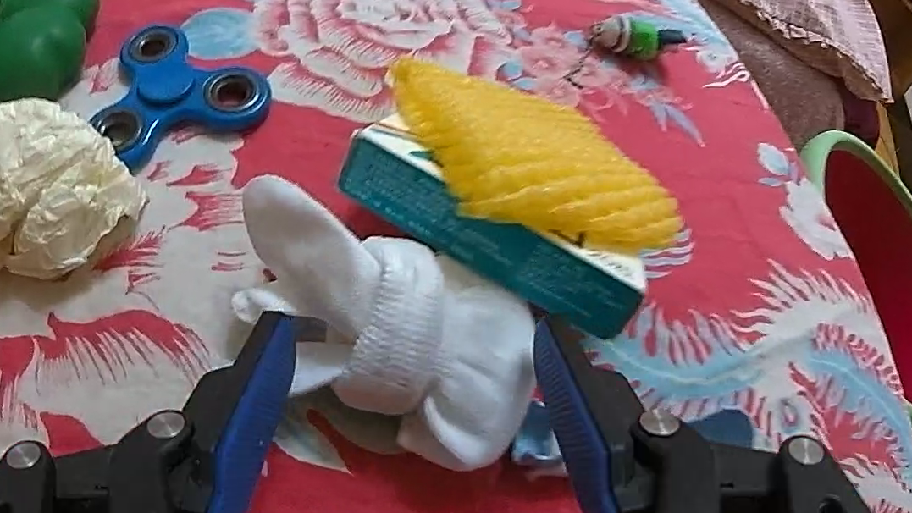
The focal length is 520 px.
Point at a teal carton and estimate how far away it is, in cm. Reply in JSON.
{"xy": [594, 288], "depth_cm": 12.9}
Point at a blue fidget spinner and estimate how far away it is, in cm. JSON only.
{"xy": [231, 101], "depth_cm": 18.2}
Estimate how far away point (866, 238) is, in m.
0.341
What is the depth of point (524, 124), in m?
0.147
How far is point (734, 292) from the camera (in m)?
0.179
